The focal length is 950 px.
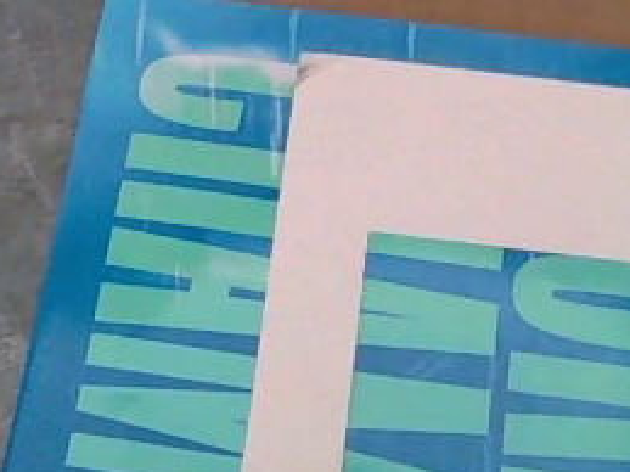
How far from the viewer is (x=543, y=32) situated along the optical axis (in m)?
0.273

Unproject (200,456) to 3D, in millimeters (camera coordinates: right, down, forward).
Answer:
(-29, 56, 242)

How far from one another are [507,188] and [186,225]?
8.8cm

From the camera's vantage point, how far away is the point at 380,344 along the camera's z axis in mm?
249

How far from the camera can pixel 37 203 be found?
0.861 ft

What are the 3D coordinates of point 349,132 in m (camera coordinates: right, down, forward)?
(0.009, -0.029, 0.264)

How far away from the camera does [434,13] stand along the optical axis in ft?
0.900

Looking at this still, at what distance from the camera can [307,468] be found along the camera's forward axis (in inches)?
9.49

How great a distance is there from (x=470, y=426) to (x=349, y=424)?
0.031 meters

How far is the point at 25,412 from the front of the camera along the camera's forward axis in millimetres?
245

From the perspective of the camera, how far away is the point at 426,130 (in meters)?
0.264

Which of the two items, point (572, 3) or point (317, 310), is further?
point (572, 3)

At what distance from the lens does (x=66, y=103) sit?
0.270 meters

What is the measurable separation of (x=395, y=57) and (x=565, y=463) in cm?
11.9

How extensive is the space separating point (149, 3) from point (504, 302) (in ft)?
0.433

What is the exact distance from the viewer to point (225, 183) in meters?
0.260

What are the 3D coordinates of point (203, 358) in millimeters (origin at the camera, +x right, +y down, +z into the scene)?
(-29, 32, 248)

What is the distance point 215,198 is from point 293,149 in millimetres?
25

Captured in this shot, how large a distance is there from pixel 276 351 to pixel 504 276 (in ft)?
0.209

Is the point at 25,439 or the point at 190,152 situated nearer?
the point at 25,439
